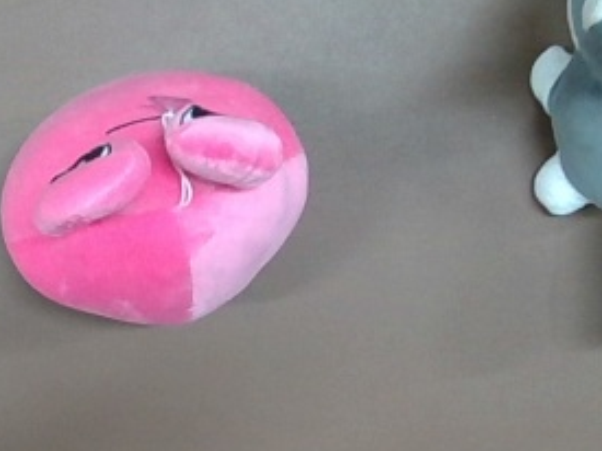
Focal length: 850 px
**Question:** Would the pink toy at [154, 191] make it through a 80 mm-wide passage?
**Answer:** No

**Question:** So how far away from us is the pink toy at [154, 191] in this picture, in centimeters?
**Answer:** 44

